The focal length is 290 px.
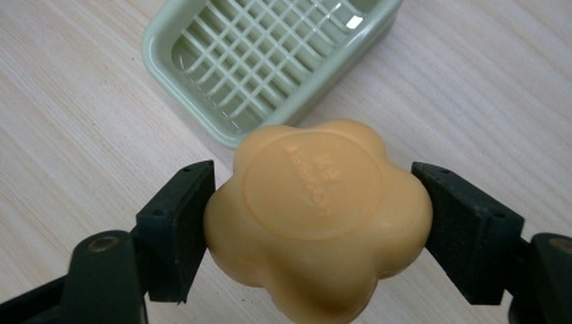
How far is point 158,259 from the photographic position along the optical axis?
6.7 centimetres

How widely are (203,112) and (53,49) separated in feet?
0.418

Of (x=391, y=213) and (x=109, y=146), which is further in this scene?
(x=109, y=146)

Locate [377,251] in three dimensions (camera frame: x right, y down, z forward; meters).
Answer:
(0.021, 0.021, 0.069)

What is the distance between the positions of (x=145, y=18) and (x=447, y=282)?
23.7cm

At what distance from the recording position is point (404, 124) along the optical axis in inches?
6.44

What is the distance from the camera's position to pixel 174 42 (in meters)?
0.159

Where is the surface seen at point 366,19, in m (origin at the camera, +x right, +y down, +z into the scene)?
(0.037, -0.066, 0.135)

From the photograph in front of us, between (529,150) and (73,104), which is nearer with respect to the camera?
(529,150)

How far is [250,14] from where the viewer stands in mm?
164

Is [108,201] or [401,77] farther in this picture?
[108,201]

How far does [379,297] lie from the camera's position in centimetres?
16.6

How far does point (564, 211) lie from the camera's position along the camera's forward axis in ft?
0.506

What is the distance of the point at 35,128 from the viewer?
0.192 metres

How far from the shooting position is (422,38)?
0.161 metres

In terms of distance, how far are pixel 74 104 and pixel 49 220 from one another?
3.06 inches

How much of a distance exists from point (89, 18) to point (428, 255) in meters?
0.251
